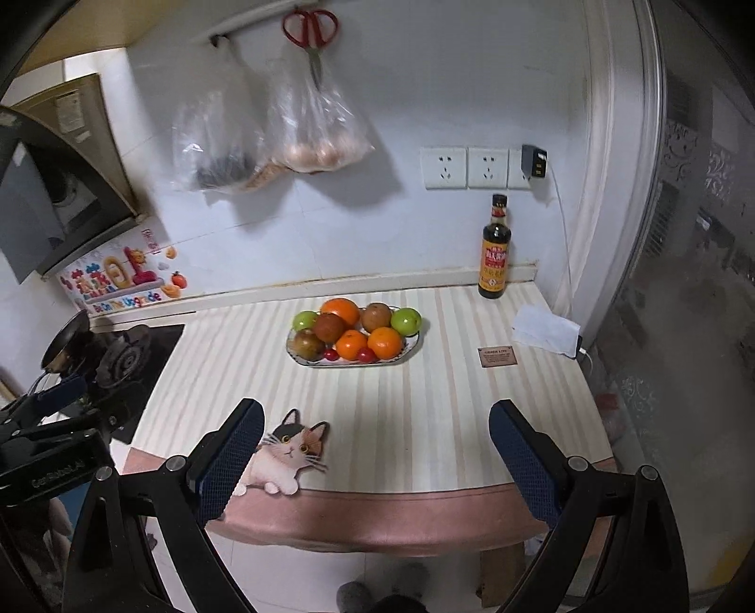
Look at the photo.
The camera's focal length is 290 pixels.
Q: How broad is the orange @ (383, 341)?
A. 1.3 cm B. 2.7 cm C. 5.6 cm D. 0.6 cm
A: C
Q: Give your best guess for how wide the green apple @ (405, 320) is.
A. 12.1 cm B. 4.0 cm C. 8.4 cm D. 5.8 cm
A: D
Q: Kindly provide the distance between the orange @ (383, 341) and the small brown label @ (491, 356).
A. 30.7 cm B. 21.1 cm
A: B
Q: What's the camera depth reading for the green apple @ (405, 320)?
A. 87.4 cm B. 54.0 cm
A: B
